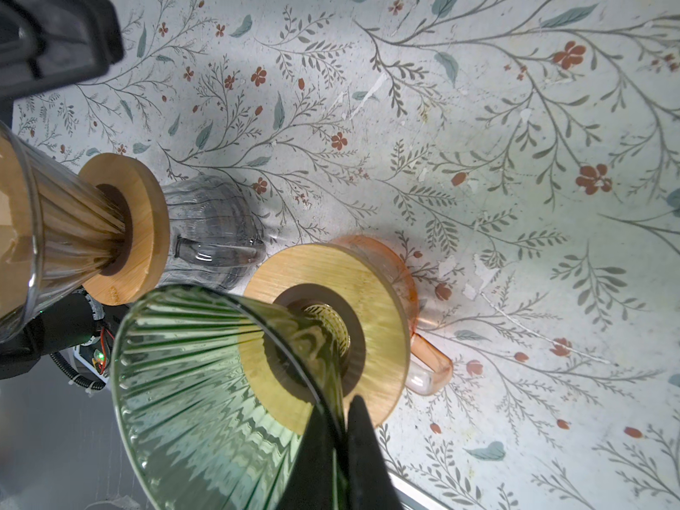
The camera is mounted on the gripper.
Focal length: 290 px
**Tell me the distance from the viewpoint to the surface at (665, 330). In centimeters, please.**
17.2 cm.

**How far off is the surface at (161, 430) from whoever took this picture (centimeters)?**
11.6 cm.

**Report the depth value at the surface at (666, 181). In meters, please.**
0.167 m.

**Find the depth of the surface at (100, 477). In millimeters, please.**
412 mm.

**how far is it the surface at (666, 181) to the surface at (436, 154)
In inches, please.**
5.2 in.

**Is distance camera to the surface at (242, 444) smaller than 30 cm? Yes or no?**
Yes.

